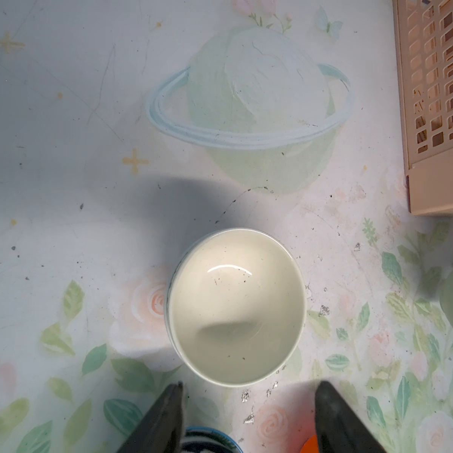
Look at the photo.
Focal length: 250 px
the cream bowl near (236, 305) along-axis offset from fingertips	14.4 centimeters.
the cream bowl near (236, 305) left or right of hand	Left.
